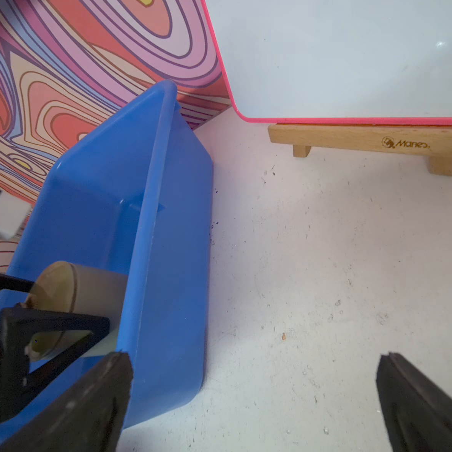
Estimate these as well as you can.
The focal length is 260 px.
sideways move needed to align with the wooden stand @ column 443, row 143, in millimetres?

144 to the right

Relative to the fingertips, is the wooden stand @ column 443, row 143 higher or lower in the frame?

higher

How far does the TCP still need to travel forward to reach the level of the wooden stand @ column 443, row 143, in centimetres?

14.6

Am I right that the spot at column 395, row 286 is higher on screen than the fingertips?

yes

